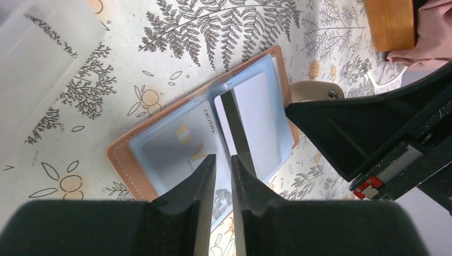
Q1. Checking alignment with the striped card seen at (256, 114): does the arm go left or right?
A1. right

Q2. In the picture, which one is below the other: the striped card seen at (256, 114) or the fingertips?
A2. the fingertips

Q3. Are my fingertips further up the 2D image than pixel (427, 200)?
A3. yes

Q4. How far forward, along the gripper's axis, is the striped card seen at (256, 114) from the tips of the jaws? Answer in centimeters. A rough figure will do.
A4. roughly 4 centimeters

